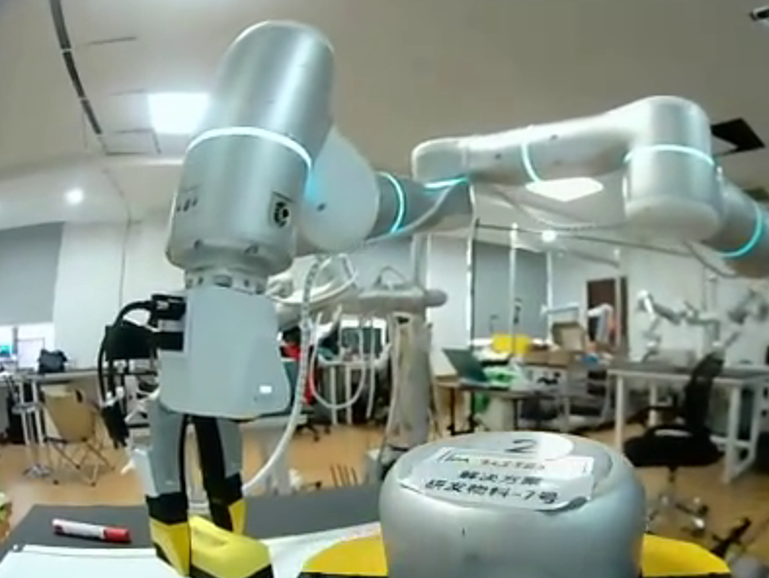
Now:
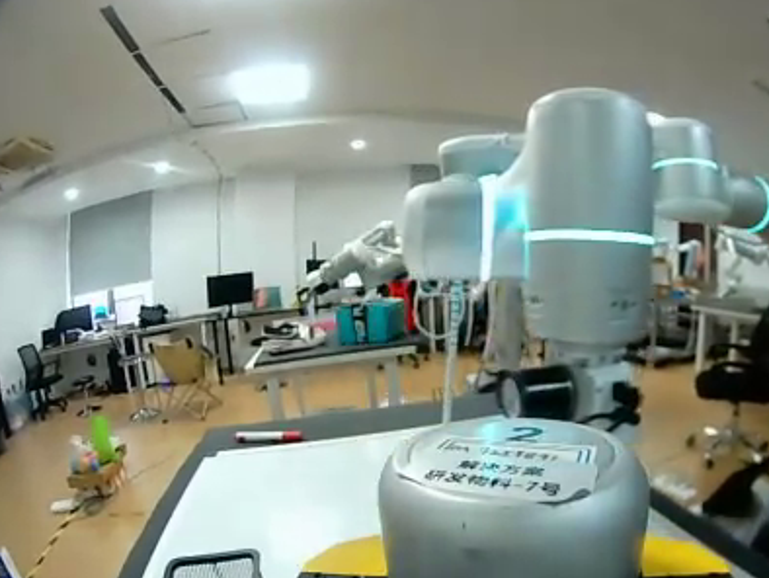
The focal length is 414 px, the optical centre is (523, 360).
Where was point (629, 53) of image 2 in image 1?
[553, 104]
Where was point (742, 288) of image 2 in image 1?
[661, 349]
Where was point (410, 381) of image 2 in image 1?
[308, 457]
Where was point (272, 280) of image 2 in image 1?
hidden
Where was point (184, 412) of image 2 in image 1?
[74, 475]
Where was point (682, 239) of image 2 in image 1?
[591, 304]
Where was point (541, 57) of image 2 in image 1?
[461, 105]
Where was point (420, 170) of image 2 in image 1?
hidden
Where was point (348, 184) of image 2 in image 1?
hidden
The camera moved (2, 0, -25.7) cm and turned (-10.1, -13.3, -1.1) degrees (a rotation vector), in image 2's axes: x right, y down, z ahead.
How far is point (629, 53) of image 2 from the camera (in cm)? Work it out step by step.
Match in image 1: (553, 104)
Lens distortion: too large to triangulate
Depth by eye ≈ 229.4 cm
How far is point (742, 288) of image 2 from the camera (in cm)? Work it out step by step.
Match in image 1: (661, 349)
Lens distortion: too large to triangulate
Depth by eye ≈ 333.5 cm
